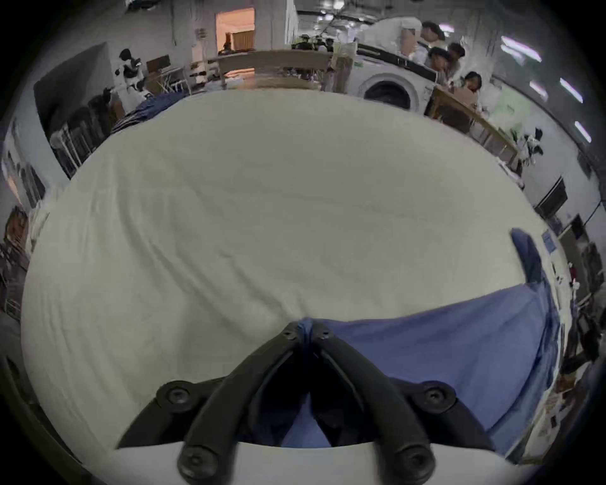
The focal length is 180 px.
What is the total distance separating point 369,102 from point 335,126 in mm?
403

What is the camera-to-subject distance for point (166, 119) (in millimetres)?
321

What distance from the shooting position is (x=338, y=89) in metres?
0.925

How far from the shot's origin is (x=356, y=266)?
5.76 inches

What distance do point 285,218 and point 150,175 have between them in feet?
0.731

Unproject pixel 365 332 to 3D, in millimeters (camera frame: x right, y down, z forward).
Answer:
(44, 64, 112)

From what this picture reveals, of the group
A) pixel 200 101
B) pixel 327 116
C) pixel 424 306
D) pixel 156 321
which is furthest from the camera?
pixel 200 101

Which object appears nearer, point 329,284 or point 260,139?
point 329,284

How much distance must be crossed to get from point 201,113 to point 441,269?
552mm

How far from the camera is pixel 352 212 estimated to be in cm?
17.7

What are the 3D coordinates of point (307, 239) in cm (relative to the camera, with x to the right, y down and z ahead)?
(0.4, -0.3, 15.6)

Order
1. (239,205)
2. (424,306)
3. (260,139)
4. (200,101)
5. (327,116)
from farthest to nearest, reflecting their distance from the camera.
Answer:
(200,101) > (327,116) > (260,139) > (239,205) > (424,306)

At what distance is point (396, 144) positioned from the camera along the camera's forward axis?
28.8 cm

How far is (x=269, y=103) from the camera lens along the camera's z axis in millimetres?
363

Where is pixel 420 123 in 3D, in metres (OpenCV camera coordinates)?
(0.405, -0.413, 0.444)

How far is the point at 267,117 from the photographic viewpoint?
297mm

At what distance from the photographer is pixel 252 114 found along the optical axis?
31.0cm

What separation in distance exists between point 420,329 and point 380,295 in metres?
0.045

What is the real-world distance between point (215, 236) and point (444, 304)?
0.739 feet

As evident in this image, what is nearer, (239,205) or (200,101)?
(239,205)

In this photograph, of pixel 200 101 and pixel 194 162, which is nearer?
pixel 194 162

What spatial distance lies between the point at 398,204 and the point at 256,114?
328 millimetres

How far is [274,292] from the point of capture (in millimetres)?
130
